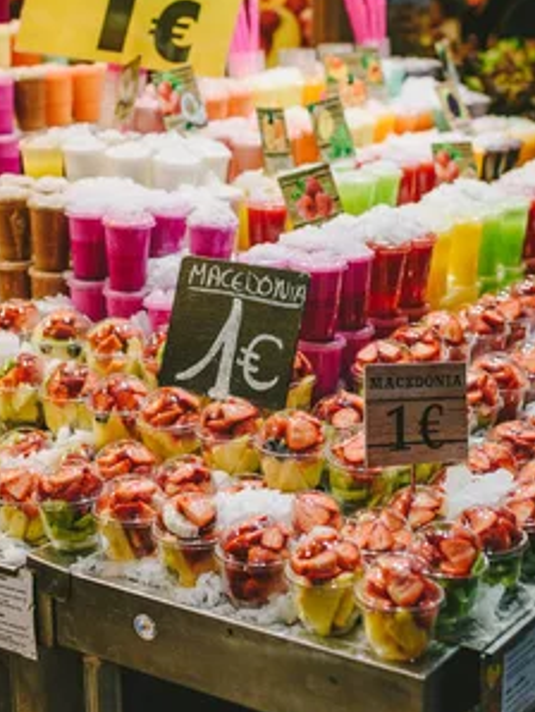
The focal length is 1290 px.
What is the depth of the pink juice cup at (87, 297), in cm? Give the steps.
Edges: (69, 276), (105, 317)
Actual size: about 12.7 cm
Apparent size = sqrt((105 - 69)^2 + (317 - 276)^2) = 55 px
Distance from the camera = focal length * actual size / apparent size = 1290 * 12.7 / 55 = 297.9 cm
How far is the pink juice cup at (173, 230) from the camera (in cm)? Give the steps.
Edges: (171, 195), (159, 257)
Actual size: about 14.4 cm
Apparent size = sqrt((171 - 159)^2 + (257 - 195)^2) = 63 px
Distance from the camera = focal length * actual size / apparent size = 1290 * 14.4 / 63 = 294.9 cm
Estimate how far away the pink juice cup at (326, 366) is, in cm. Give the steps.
Edges: (304, 339), (322, 397)
Actual size: about 12.5 cm
Apparent size = sqrt((322 - 304)^2 + (397 - 339)^2) = 61 px
Distance from the camera = focal length * actual size / apparent size = 1290 * 12.5 / 61 = 264.3 cm
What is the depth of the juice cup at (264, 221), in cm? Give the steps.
Edges: (263, 202), (263, 243)
Actual size: about 10.0 cm
Apparent size = 243 - 202 = 41 px
Distance from the camera = focal length * actual size / apparent size = 1290 * 10.0 / 41 = 314.6 cm
